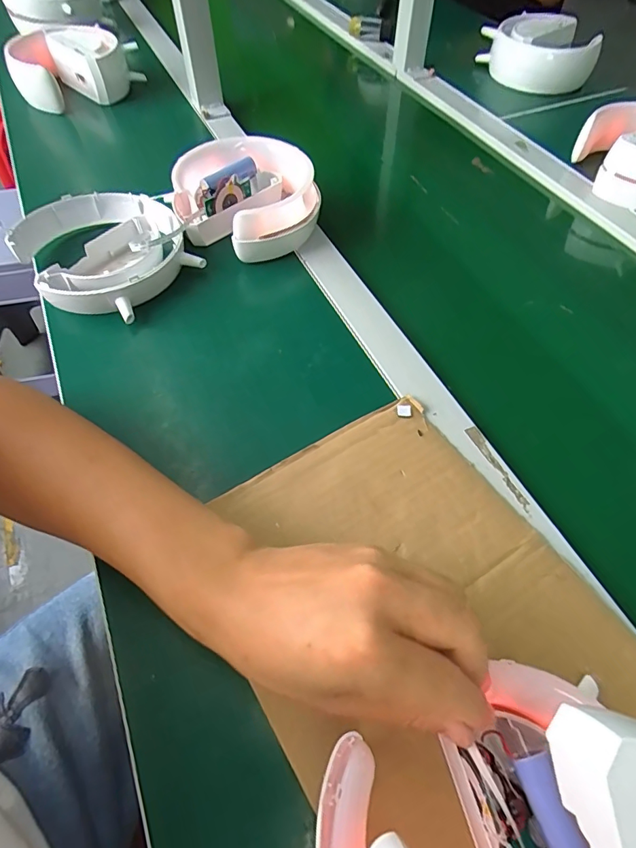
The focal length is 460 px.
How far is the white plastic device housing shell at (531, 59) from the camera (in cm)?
76.2
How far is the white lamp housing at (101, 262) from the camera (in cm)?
43.9
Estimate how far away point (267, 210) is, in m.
0.444
